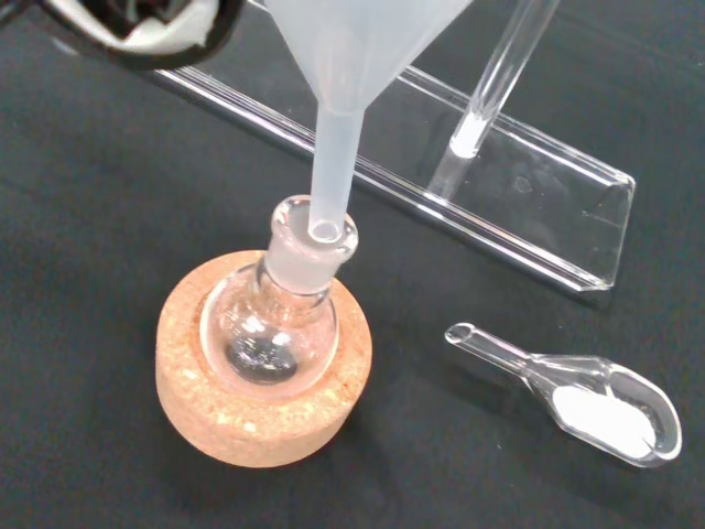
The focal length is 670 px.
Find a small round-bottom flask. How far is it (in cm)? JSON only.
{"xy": [268, 319], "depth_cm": 22.3}
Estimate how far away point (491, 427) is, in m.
0.282
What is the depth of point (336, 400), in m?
0.237
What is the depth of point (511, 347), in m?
0.290
